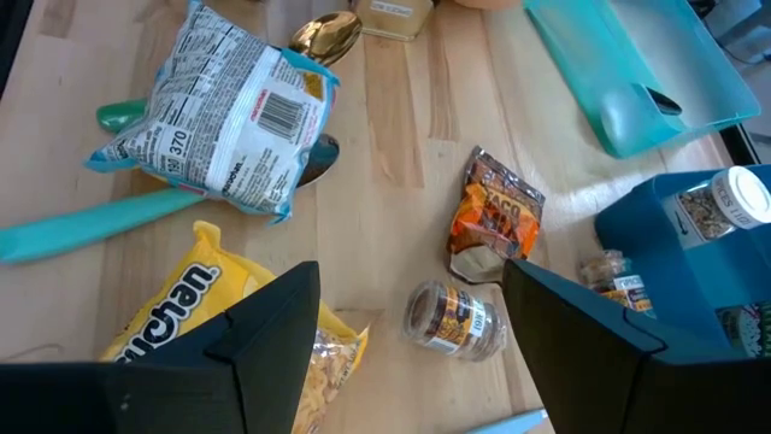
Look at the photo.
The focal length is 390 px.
> What's the approach-axis offset to the yellow ramen pack located at <181, 300> from the fingertips?
Around 2.4in
> How far is the teal spatula from the end effector fingertips?
Around 7.7in
> Do you know how far the fingertips are from the orange snack pack located at <494, 211>?
Around 8.2in
> What forward distance along the gripper's pointing direction separates the fingertips from the small jar?
Around 4.0in
> Based on the wrist camera, what up or down move of the end effector aligns it with the yellow ramen pack located at <181, 300>?
1.9in down
> On which side, left or right, of the fingers is the small jar?
Right
